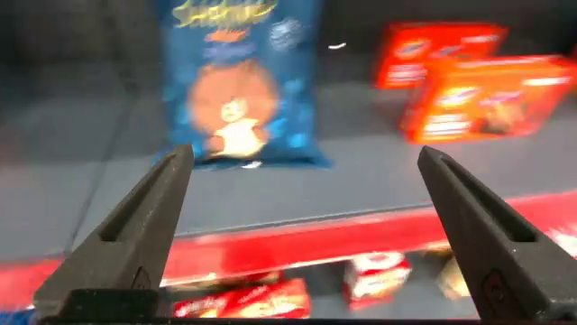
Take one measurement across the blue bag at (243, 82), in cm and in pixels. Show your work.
Actual span ≈ 14.6 cm
Edges: (164, 85), (311, 81)
Apparent span = √((311 - 164)² + (85 - 81)²) = 147 px
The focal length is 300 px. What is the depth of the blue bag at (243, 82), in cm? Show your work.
Depth = focal length × actual span / apparent span = 300 × 14.6 / 147 = 29.8 cm
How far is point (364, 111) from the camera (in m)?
0.423
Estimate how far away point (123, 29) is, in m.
0.396
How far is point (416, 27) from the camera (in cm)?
44.1
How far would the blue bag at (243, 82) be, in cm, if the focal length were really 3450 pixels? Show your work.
Depth = focal length × actual span / apparent span = 3450 × 14.6 / 147 = 342.7 cm
